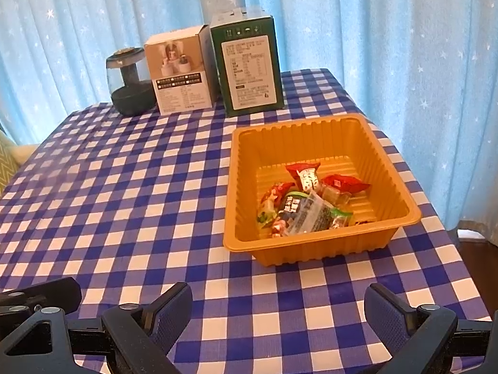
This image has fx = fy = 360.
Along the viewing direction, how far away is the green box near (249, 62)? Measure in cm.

69.0 centimetres

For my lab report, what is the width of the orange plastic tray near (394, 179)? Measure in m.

0.218 metres

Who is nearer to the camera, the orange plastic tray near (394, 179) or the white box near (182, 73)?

The orange plastic tray

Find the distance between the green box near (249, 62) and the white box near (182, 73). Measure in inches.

7.1 inches

